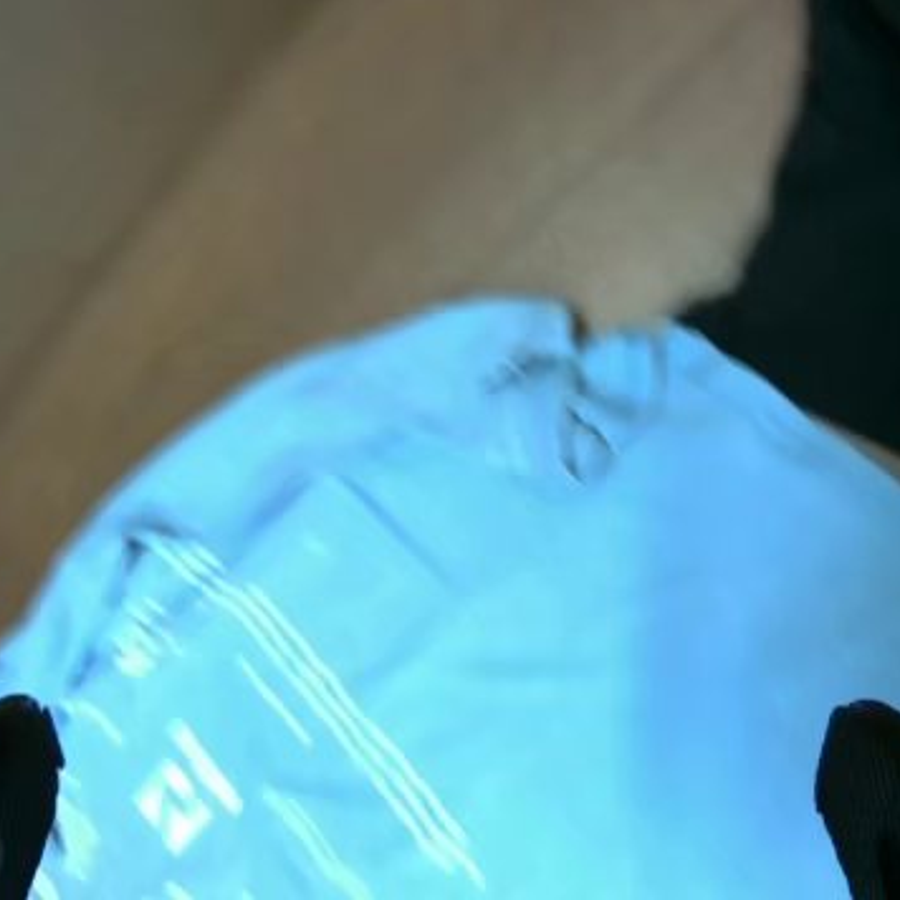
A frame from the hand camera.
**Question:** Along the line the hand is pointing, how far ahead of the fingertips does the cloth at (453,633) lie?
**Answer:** approx. 248 mm

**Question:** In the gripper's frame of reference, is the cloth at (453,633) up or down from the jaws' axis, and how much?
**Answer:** down by 176 mm

